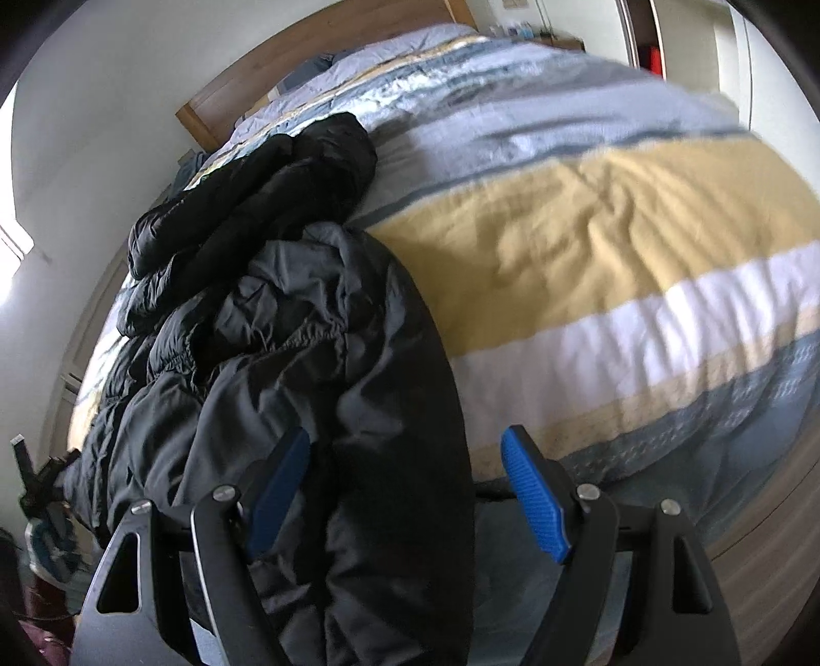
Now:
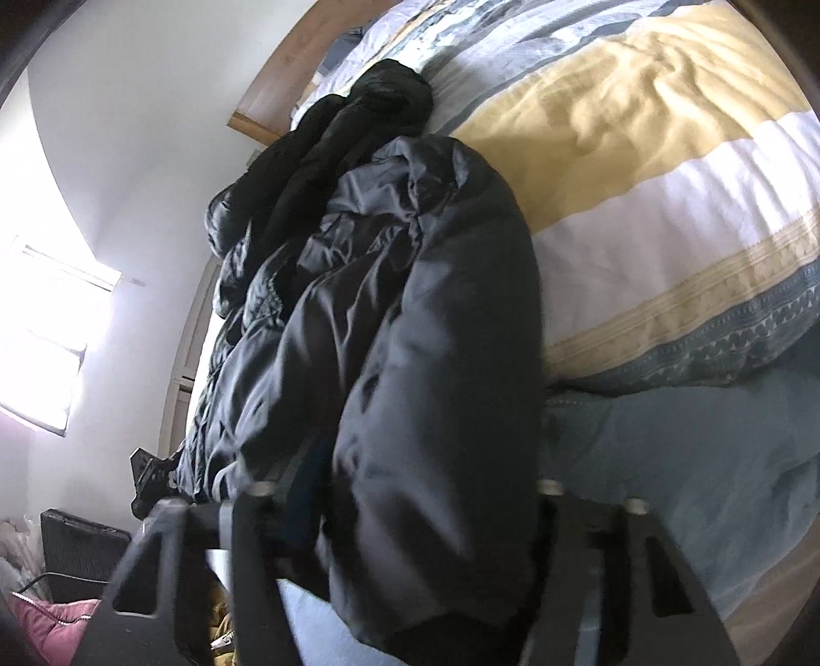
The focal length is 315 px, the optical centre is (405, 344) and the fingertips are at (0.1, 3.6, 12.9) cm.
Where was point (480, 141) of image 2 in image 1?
[407, 242]
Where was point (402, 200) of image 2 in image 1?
[329, 301]
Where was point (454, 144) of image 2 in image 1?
[390, 263]
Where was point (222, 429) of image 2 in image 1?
[130, 475]
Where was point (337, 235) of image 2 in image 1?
[259, 312]
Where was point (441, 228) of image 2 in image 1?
[369, 357]
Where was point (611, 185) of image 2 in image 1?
[515, 328]
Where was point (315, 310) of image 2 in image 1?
[238, 399]
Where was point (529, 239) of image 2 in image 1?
[442, 371]
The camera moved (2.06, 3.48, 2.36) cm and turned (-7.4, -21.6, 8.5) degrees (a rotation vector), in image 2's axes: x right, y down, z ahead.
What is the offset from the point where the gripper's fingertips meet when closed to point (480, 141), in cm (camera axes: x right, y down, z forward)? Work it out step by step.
Same point in image 1: (407, 242)
Lens distortion: too large to triangulate
Depth ≈ 19.9 cm
Right of the camera ≈ 5.7 cm
Down from the camera ≈ -15.5 cm
Offset = (right, down, depth) - fingertips = (5.7, -15.5, 19.9) - (0.1, 3.6, 12.9) = (5.6, -19.1, 7.0) cm
Would the fingertips close on that exact spot? no
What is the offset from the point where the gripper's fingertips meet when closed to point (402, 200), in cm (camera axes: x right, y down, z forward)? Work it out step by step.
Same point in image 1: (329, 301)
Lens distortion: too large to triangulate
Depth ≈ 17.3 cm
Right of the camera ≈ -0.2 cm
Down from the camera ≈ -8.6 cm
Offset = (right, down, depth) - fingertips = (-0.2, -8.6, 17.3) - (0.1, 3.6, 12.9) = (-0.3, -12.2, 4.4) cm
Would the fingertips close on that exact spot? no
